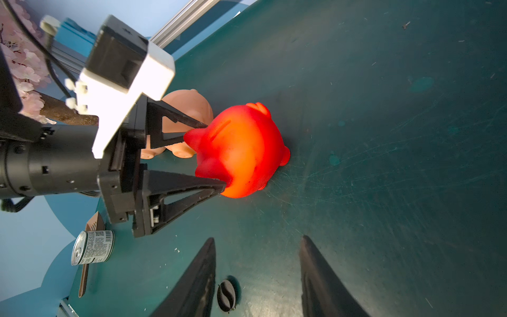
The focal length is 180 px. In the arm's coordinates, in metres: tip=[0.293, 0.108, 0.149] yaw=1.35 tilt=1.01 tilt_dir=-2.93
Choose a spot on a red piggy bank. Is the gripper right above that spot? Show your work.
Red piggy bank: at (247, 148)
Spot straight below the gripper: (324, 241)
Gap right in the picture ≈ -0.048 m
Gap up in the picture ≈ 0.089 m
Picture right, in the arm's axes = (cos(yaw), sin(yaw)) = (cos(1.35), sin(1.35)) = (0.219, 0.976)
Picture up, in the arm's axes = (-sin(yaw), cos(yaw)) = (-0.976, 0.219)
Move = gap right * picture right + gap up * picture up = -0.048 * (0.219, 0.976) + 0.089 * (-0.976, 0.219) = (-0.097, -0.027) m
Goal = tip + move = (0.293, 0.108) + (-0.097, -0.027) = (0.196, 0.081) m
Length of the move = sqrt((-0.097)^2 + (-0.027)^2) = 0.101 m
Lined up (within 0.02 m)? 0.101 >= 0.02, so no
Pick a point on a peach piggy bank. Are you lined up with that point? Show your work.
Peach piggy bank: at (189, 107)
Spot straight below the gripper: (324, 241)
Gap right in the picture ≈ -0.178 m
Gap up in the picture ≈ 0.196 m
Picture right, in the arm's axes = (cos(yaw), sin(yaw)) = (cos(1.35), sin(1.35)) = (0.219, 0.976)
Picture up, in the arm's axes = (-sin(yaw), cos(yaw)) = (-0.976, 0.219)
Move = gap right * picture right + gap up * picture up = -0.178 * (0.219, 0.976) + 0.196 * (-0.976, 0.219) = (-0.230, -0.131) m
Goal = tip + move = (0.293, 0.108) + (-0.230, -0.131) = (0.063, -0.023) m
Length of the move = sqrt((-0.230)^2 + (-0.131)^2) = 0.265 m
Lined up (within 0.02 m)? 0.265 >= 0.02, so no
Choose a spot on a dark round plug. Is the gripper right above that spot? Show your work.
Dark round plug: at (226, 294)
Spot straight below the gripper: (324, 241)
Gap right in the picture ≈ -0.141 m
Gap up in the picture ≈ -0.065 m
Picture right, in the arm's axes = (cos(yaw), sin(yaw)) = (cos(1.35), sin(1.35)) = (0.219, 0.976)
Picture up, in the arm's axes = (-sin(yaw), cos(yaw)) = (-0.976, 0.219)
Move = gap right * picture right + gap up * picture up = -0.141 * (0.219, 0.976) + (-0.065) * (-0.976, 0.219) = (0.033, -0.152) m
Goal = tip + move = (0.293, 0.108) + (0.033, -0.152) = (0.326, -0.044) m
Length of the move = sqrt(0.033^2 + (-0.152)^2) = 0.156 m
Lined up (within 0.02 m)? 0.156 >= 0.02, so no
